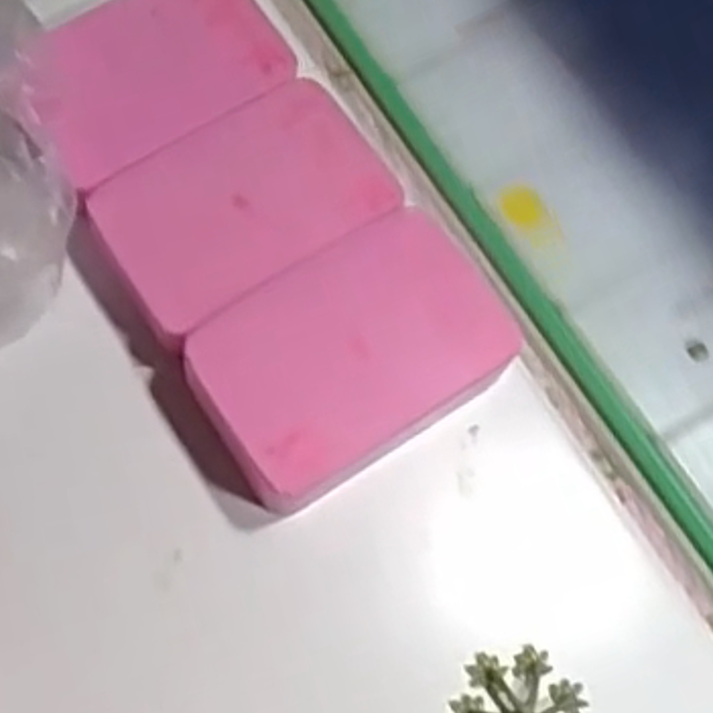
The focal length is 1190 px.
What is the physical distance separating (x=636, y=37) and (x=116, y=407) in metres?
0.176

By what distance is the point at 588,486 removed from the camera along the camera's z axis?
0.301 metres

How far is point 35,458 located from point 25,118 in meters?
0.084

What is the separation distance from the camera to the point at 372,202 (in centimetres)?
29.5

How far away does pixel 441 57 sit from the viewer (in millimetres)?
322

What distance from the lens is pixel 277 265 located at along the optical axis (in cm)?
28.6

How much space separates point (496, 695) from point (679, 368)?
0.089 m

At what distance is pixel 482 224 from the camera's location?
1.031 ft

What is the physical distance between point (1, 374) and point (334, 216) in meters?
0.091

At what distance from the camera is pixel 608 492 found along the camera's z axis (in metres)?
0.302

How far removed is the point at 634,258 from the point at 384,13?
9.5cm

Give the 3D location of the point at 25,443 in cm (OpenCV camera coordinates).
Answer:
(-8.2, 2.1, 29.2)

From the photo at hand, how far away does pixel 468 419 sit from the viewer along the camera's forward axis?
299mm

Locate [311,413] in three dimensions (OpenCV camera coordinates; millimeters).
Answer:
(-10, 12, 272)

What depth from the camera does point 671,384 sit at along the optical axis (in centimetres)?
30.0

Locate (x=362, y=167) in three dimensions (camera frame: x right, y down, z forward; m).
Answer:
(0.001, -0.048, 0.300)

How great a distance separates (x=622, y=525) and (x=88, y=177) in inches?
6.07

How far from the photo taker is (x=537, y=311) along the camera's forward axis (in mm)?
308
